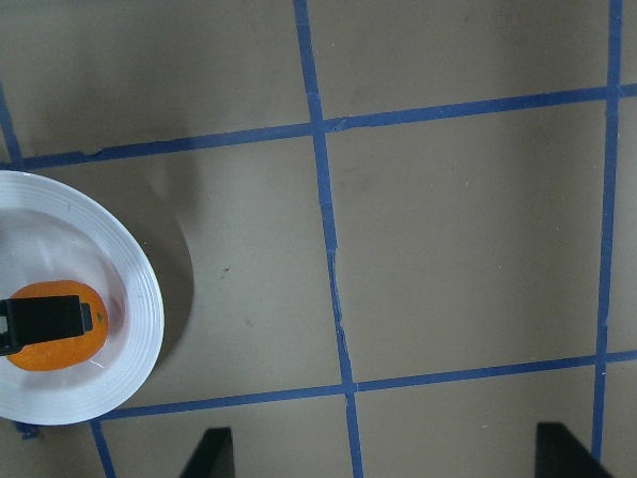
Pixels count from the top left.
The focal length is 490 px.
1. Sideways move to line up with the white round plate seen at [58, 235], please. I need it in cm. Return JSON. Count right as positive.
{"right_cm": -24.5}
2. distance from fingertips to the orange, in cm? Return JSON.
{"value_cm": 31.7}
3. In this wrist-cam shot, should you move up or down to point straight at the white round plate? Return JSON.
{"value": "up"}
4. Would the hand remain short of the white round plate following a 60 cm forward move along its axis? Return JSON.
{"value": false}
